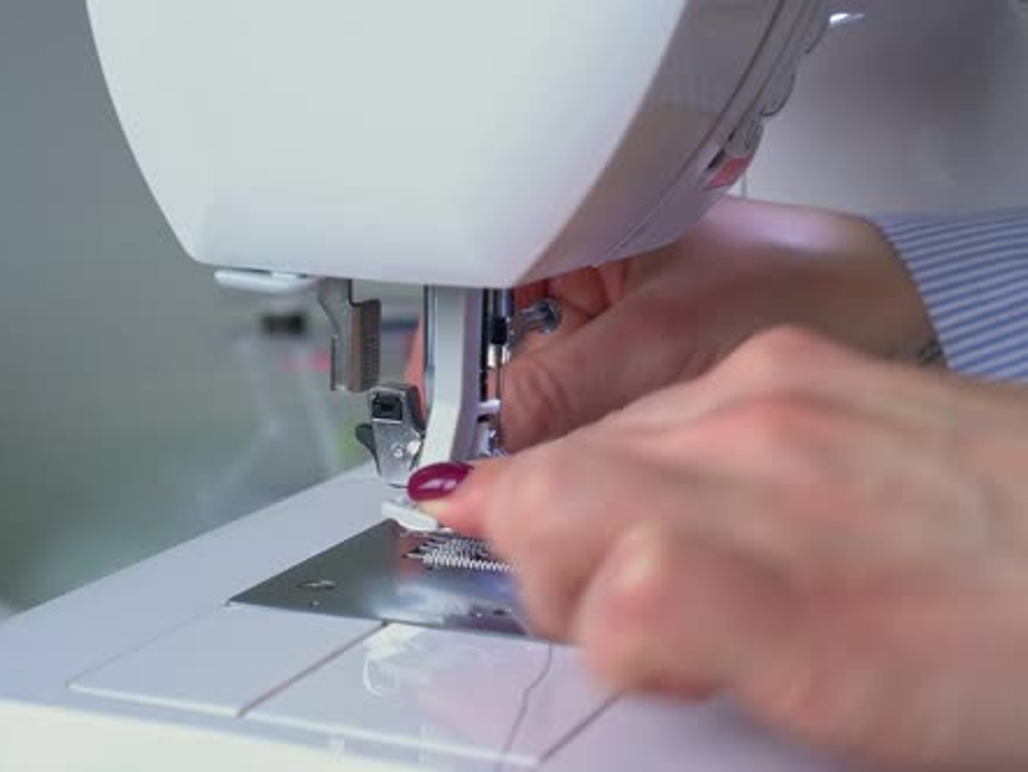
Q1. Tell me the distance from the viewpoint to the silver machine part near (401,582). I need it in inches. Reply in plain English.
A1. The z-distance from the camera to the silver machine part near (401,582) is 20.0 in.

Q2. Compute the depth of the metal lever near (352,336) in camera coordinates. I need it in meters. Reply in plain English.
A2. From the viewpoint of this photo, the metal lever near (352,336) is 0.508 m away.

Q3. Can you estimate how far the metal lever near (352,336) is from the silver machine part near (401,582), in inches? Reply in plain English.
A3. A string stretched from the silver machine part near (401,582) to the metal lever near (352,336) would measure 2.0 in.

